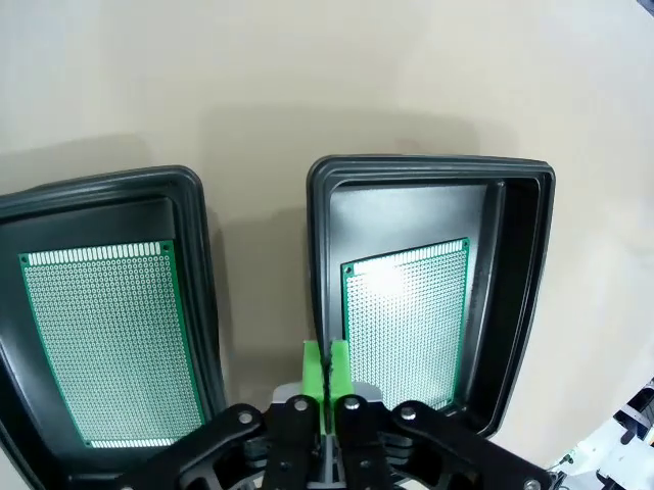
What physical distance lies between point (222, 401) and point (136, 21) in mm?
174

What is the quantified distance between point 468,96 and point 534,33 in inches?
3.32

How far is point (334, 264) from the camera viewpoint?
15.2 cm

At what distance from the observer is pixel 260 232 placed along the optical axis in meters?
0.168

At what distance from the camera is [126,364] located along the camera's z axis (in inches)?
6.24

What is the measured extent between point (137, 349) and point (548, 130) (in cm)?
28.1

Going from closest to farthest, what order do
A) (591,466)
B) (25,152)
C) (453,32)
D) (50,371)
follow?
(25,152) < (50,371) < (453,32) < (591,466)

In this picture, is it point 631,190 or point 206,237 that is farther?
point 631,190

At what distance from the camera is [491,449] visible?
0.082 m

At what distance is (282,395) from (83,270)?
10.6 cm

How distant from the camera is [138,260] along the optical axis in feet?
0.487

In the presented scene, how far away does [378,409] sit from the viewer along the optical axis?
0.107 metres

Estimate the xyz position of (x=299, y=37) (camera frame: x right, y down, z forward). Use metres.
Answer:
(-0.013, -0.097, 0.148)

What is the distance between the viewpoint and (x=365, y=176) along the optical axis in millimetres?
123

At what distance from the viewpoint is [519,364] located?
0.183 metres

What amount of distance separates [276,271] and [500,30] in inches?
7.67

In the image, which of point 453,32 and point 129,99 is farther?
point 453,32

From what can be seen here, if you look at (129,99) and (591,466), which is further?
(591,466)

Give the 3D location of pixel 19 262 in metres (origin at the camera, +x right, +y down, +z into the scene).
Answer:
(-0.143, 0.006, 0.128)

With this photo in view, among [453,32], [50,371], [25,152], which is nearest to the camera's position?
[25,152]

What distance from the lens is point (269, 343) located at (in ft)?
0.610

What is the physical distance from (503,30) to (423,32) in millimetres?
63

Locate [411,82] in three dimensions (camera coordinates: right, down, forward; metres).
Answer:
(0.043, -0.086, 0.172)
